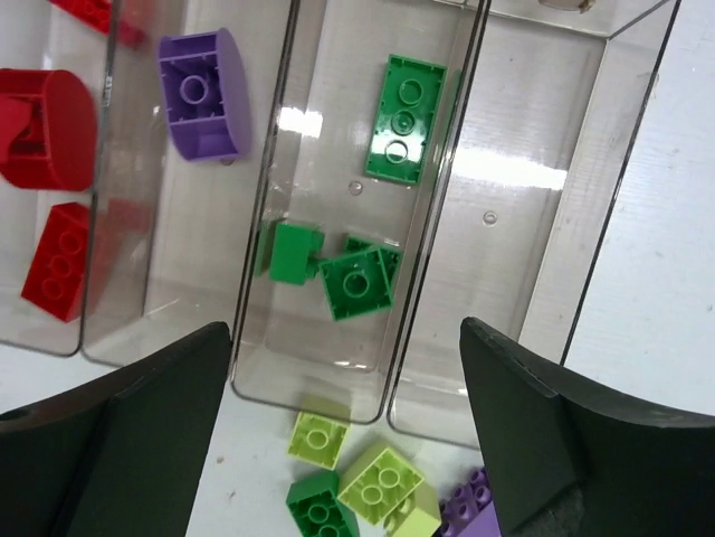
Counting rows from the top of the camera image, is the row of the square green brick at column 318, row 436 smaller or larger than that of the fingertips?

larger

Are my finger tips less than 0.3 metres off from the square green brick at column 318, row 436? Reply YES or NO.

YES

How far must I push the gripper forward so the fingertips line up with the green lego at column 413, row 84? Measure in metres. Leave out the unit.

0.151

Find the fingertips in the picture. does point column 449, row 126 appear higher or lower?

higher

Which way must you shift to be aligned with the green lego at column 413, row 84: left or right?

right

